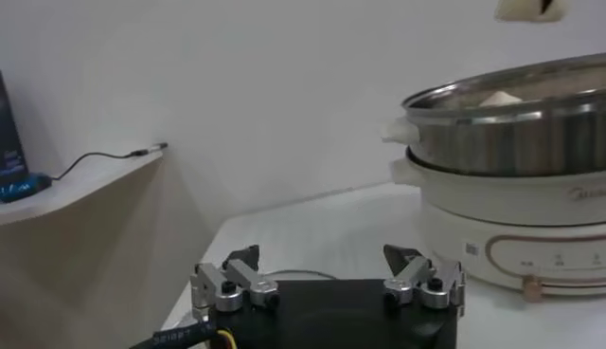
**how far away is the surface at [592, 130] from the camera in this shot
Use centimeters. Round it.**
It's roughly 26 cm from the lens.

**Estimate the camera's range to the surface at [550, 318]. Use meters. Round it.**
The depth is 0.32 m.

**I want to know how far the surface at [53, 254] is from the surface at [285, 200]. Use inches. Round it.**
Roughly 26 in in a straight line.

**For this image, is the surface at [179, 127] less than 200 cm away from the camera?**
yes

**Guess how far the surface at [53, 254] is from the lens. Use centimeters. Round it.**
Roughly 83 cm from the viewpoint.

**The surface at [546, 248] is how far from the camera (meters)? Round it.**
The surface at [546, 248] sits about 0.31 m away.

